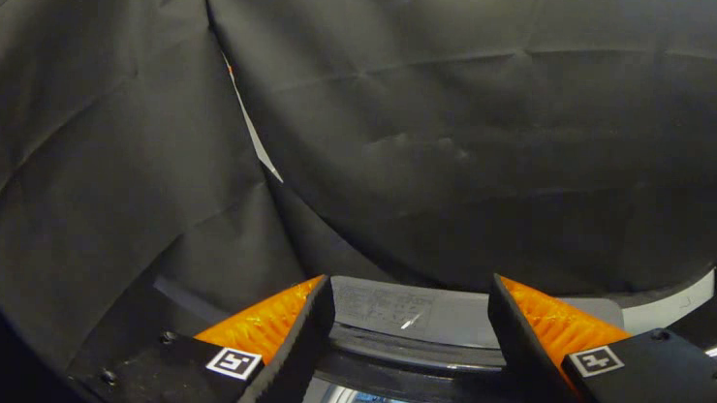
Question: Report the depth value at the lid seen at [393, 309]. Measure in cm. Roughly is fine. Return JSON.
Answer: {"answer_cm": 36}

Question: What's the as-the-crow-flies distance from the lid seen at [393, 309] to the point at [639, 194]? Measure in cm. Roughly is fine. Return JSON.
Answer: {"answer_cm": 72}

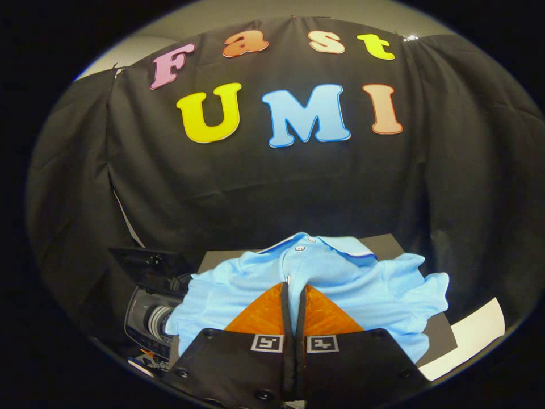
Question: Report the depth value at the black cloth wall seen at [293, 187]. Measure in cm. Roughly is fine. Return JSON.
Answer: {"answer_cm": 87}

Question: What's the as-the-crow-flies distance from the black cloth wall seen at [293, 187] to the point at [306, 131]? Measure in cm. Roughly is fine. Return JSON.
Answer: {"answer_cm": 31}

